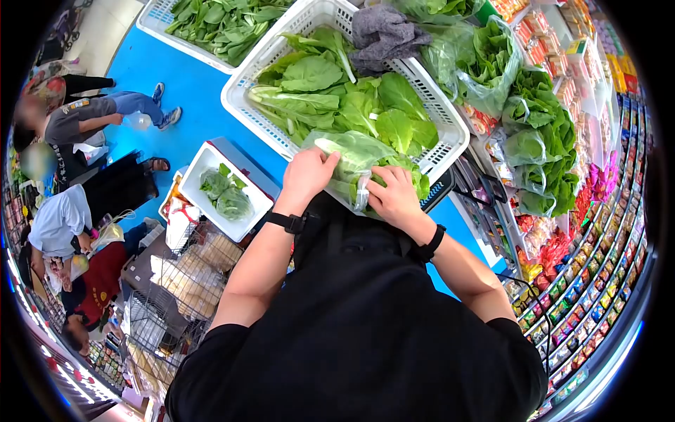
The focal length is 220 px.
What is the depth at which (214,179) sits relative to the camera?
124.2 centimetres

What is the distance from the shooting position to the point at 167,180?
1456 millimetres

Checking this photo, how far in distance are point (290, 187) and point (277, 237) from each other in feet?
0.328

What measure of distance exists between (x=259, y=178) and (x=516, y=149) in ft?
4.030

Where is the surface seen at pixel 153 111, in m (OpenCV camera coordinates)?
(-1.275, -0.650, 1.033)

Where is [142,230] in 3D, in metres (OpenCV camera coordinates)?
(-1.820, 0.265, 1.455)

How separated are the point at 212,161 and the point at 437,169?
1.270m

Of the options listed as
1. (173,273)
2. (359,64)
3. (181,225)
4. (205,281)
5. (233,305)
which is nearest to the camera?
(233,305)

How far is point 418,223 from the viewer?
43.8 centimetres

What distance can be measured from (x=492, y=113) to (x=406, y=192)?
0.422m

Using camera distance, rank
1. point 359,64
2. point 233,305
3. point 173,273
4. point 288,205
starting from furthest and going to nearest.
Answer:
point 173,273
point 359,64
point 288,205
point 233,305

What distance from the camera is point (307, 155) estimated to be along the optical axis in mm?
443

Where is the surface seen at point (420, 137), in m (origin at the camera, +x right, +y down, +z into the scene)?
(0.290, -0.214, 0.650)

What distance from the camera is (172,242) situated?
4.061 feet

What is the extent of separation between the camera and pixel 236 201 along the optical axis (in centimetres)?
131.9

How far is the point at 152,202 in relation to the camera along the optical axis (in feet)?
4.872

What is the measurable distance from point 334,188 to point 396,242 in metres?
0.190

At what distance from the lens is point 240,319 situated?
0.269 m

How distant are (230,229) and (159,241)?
2.453 feet

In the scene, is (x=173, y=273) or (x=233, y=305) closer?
(x=233, y=305)

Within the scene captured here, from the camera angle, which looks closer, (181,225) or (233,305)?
(233,305)

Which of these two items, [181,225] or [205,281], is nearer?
[205,281]

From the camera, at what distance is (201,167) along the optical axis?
47.47 inches
